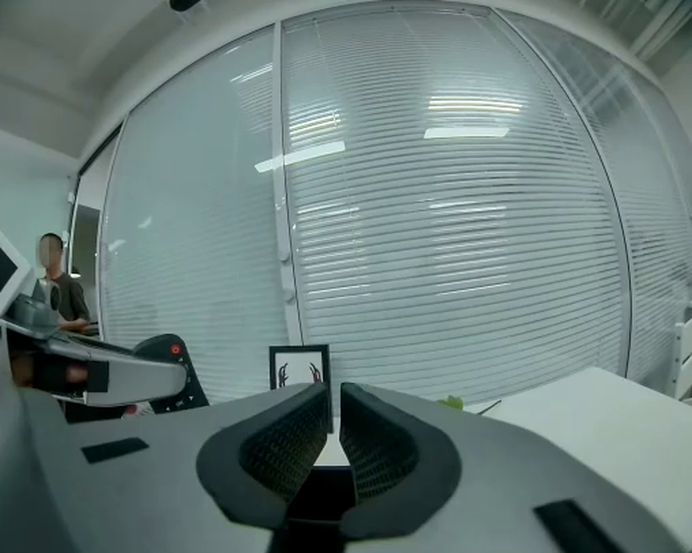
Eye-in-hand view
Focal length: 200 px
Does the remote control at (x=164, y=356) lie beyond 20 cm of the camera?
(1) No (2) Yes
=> 1
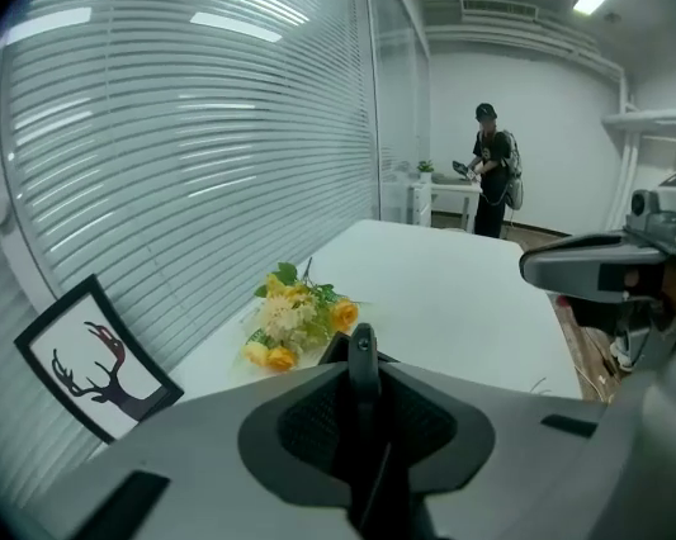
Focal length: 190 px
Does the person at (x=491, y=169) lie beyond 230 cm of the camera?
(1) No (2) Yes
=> 1
